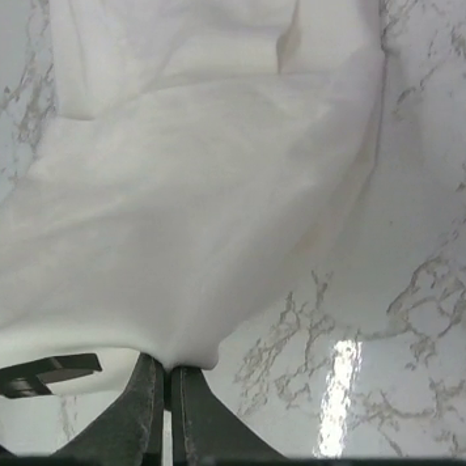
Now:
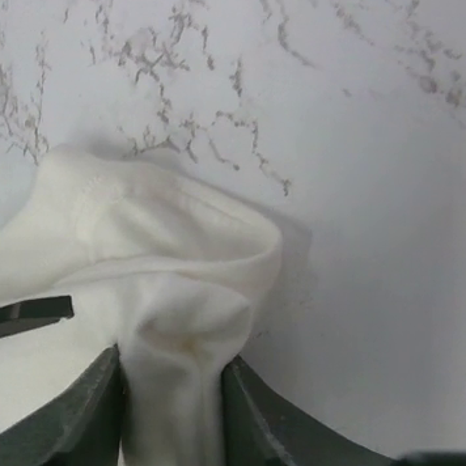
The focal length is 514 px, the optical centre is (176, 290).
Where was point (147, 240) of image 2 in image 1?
out of view
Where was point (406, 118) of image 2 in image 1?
out of view
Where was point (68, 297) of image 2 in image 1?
out of view
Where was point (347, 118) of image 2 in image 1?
out of view
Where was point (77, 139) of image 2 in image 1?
out of view
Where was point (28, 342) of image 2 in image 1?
out of view
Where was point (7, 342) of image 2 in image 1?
out of view
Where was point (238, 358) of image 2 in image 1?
on the gripper
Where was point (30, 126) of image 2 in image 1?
out of view
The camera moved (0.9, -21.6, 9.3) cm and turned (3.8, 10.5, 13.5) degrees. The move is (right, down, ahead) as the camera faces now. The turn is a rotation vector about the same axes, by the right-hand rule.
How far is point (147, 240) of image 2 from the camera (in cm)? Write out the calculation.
Match in image 1: out of view, so can't triangulate
Depth by eye ≈ 15.0 cm
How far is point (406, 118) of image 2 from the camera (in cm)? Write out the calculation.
Match in image 1: out of view, so can't triangulate
Depth by eye ≈ 12.4 cm
